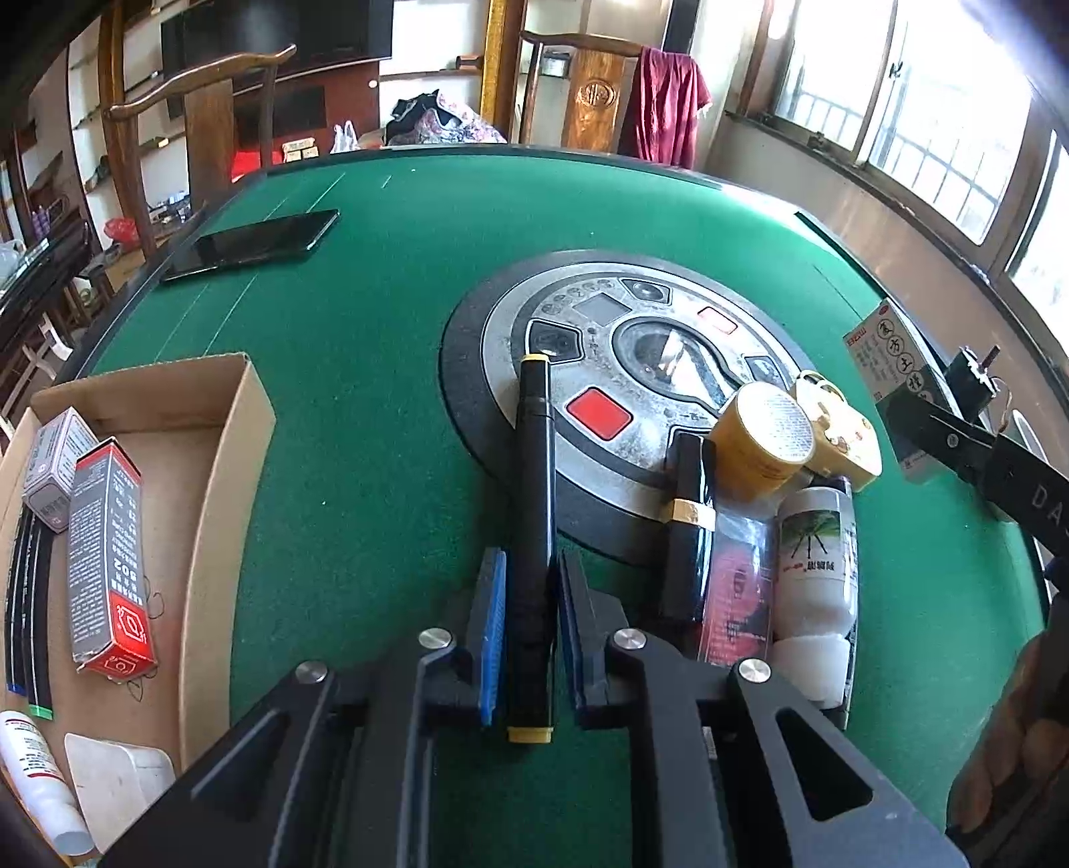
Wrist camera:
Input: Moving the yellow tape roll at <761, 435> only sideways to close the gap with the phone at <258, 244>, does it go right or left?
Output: left
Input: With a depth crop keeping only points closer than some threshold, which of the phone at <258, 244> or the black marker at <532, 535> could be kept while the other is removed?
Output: the black marker
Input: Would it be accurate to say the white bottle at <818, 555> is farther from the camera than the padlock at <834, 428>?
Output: no
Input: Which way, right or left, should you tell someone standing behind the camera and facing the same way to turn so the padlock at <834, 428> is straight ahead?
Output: right
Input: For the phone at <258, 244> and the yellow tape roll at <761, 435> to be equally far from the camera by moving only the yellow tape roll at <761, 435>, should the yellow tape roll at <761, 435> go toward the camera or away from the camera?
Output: away from the camera
